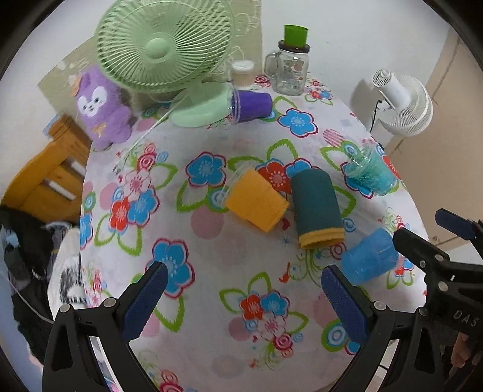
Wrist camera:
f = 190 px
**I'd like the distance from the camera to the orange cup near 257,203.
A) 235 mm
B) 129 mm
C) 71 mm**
A

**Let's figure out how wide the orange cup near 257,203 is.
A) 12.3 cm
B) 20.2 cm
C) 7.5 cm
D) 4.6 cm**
C

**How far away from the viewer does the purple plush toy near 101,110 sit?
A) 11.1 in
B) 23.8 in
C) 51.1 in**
A

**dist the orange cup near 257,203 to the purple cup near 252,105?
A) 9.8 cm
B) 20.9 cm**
B

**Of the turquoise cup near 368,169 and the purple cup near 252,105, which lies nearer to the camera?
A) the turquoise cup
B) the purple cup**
A

